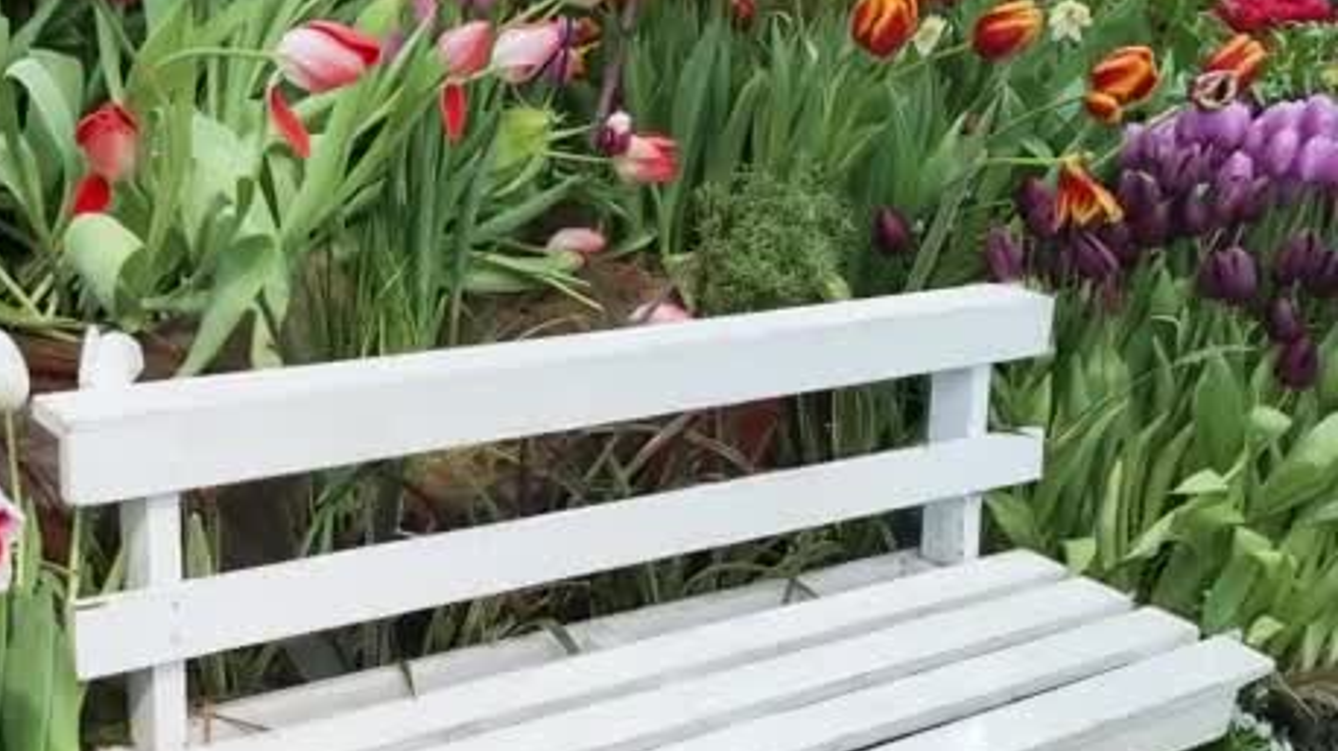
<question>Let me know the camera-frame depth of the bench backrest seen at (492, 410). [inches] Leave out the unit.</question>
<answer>123.7</answer>
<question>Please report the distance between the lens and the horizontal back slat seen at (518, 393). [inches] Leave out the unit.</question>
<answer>124.3</answer>
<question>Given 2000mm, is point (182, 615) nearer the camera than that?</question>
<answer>no</answer>
